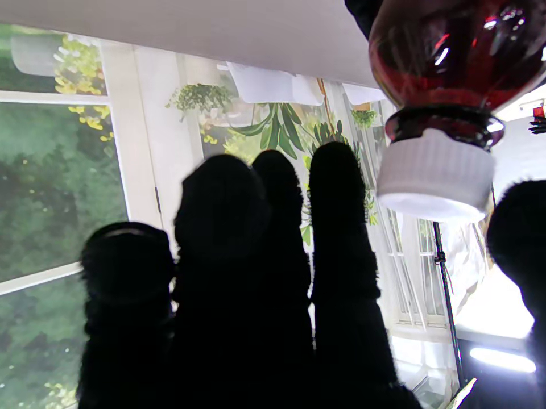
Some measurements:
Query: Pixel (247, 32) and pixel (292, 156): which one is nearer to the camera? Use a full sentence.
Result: Depth-wise, of pixel (247, 32) and pixel (292, 156), the nearer is pixel (247, 32).
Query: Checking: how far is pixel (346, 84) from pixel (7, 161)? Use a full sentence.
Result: The Euclidean distance from pixel (346, 84) to pixel (7, 161) measures 29.5 inches.
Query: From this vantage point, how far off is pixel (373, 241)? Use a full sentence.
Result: Looking through the camera, pixel (373, 241) is about 34.7 inches away.
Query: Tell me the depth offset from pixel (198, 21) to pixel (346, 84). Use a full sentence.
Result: The difference in camera distance, pixel (346, 84) minus pixel (198, 21), is 16.9 inches.
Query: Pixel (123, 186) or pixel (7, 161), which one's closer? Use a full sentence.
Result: Between pixel (7, 161) and pixel (123, 186), the one more in the foreground is pixel (7, 161).
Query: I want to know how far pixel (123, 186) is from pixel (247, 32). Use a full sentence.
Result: The distance separating pixel (123, 186) and pixel (247, 32) is roughly 11.4 inches.
